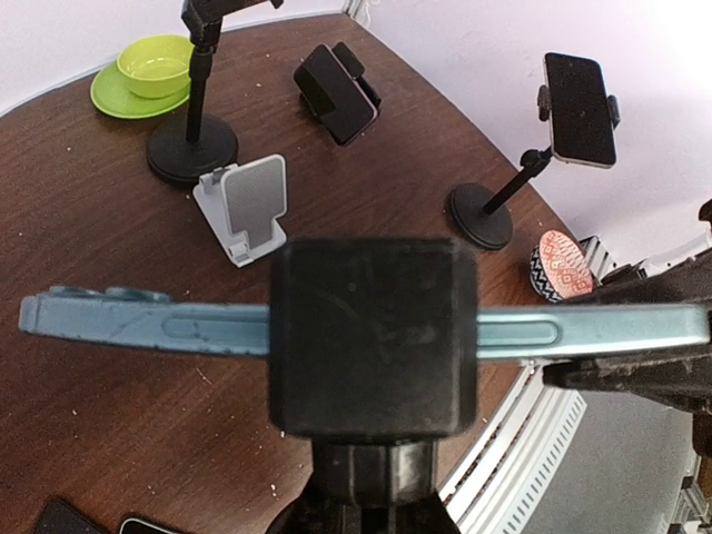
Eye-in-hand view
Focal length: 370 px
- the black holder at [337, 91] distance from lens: 0.45m
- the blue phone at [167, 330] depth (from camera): 0.05m
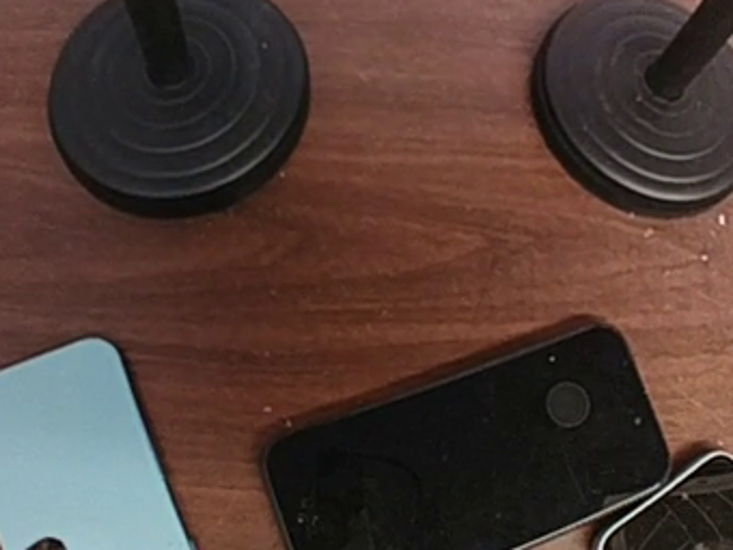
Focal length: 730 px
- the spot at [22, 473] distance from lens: 0.25m
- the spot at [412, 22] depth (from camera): 0.31m
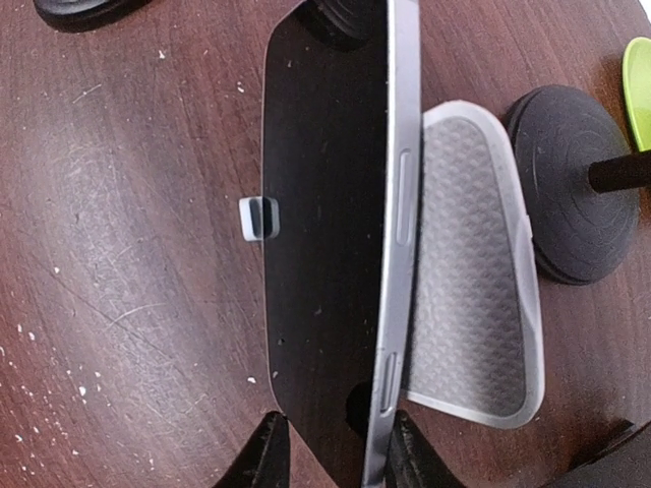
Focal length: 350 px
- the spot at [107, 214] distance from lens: 0.14m
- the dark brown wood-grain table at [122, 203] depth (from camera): 0.14m
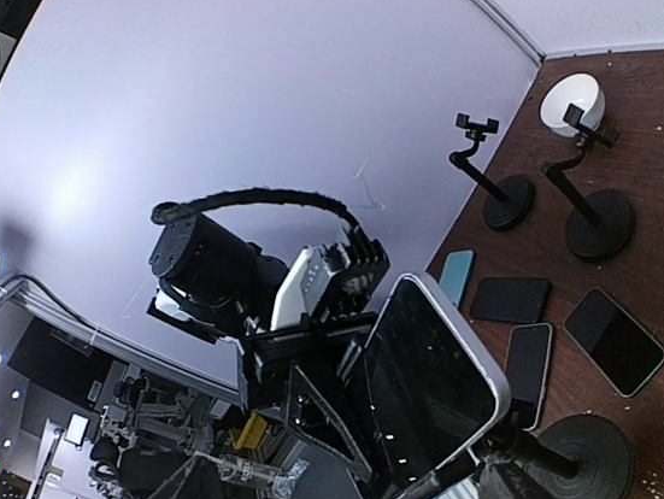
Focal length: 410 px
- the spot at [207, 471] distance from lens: 0.09m
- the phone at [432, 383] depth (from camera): 0.15m
